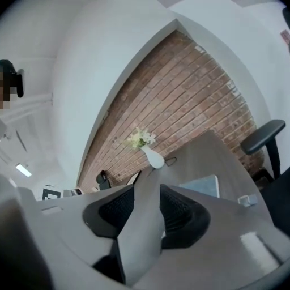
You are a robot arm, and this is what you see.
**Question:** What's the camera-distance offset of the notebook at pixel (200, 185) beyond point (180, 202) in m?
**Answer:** 0.162

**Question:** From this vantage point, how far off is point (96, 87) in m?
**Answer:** 0.576

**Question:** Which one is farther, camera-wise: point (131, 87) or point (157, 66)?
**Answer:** point (131, 87)

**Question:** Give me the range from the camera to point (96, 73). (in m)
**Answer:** 0.519

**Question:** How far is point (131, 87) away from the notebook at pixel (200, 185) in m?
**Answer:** 0.761

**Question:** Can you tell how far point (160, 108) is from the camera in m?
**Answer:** 0.595

